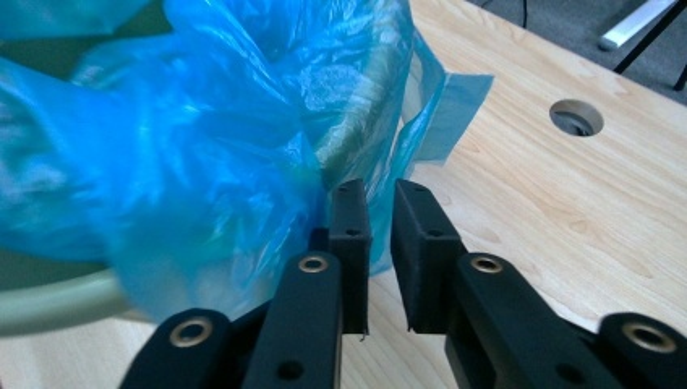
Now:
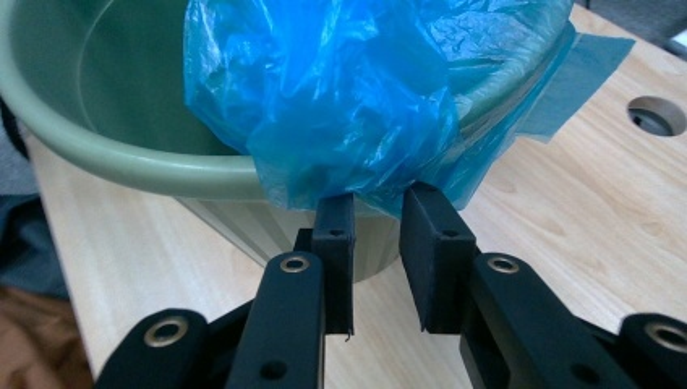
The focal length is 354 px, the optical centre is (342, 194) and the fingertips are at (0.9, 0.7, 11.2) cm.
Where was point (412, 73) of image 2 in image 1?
[261, 131]
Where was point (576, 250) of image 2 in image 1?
[511, 256]
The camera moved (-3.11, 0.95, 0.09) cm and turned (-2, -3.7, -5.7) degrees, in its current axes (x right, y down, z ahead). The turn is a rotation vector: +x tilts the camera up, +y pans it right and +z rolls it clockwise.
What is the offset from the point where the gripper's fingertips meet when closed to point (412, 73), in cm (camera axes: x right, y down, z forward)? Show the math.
In image 1: (261, 131)
Lens distortion: small
With the camera's turn undone = (261, 131) rotated by (2, 3.7, 5.7) degrees = (291, 112)
Shift in x = 291 − 412 = -121 px
Pixels from centre = 291 − 342 = -51 px
Depth = (focal length × move right − pixels from centre × move ahead) ÷ shift = (354 × (-3.11) − (-51) × 0.09) ÷ (-121) = (-1100.94 − (-4.59)) ÷ (-121) = -1096.35 ÷ (-121) = 9.1 cm
Right of the camera = (x − centre x) × depth ÷ focal length = (412 − 342) × 9.1 ÷ 354 = 1.8 cm
Down from the camera = (y − centre y) × depth ÷ focal length = (73 − 194) × 9.1 ÷ 354 = -3.1 cm
From the fingertips = (right, down, depth) − fingertips = (1.8, -3.1, 9.1) − (0.9, 0.7, 11.2) = (0.9, -3.8, -2.1) cm
Would closing now pinch that exact spot? no
